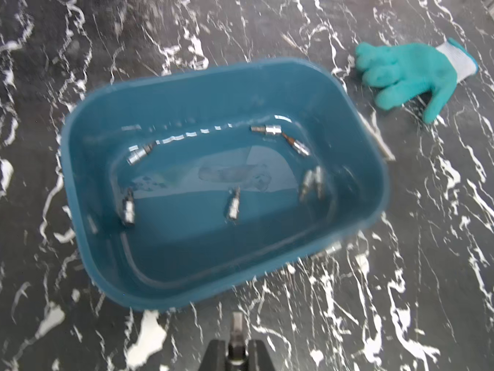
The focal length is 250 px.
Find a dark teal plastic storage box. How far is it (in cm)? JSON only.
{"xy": [159, 264], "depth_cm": 21.4}
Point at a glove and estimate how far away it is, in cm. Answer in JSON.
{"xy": [413, 69], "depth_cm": 34.3}
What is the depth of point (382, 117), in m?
0.329
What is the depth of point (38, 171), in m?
0.223
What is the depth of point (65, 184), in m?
0.159
